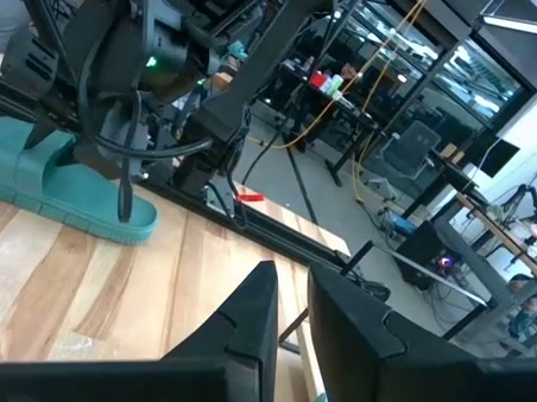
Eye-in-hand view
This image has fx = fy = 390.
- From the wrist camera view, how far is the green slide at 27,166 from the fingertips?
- About 385 millimeters.
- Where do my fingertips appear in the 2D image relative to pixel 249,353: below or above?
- Above.
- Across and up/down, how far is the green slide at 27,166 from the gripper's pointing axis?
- Left 253 millimeters and down 41 millimeters.
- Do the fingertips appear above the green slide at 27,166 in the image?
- No.
